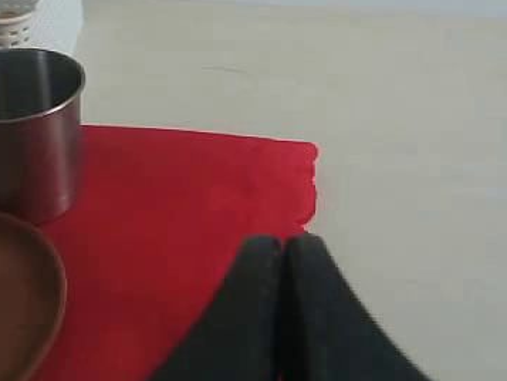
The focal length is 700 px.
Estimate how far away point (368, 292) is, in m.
0.38
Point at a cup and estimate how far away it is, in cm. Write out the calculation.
Position in the image: (7, 101)
Endpoints: (2, 209), (11, 48)
Span in the image = √((11 − 2)² + (209 − 48)²) = 161 px
Actual span ≈ 9.2 cm
Distance = focal length × actual span / span in the image = 700 × 9.2 / 161 = 40.0 cm
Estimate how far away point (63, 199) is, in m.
0.40
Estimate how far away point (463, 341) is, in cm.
35.4
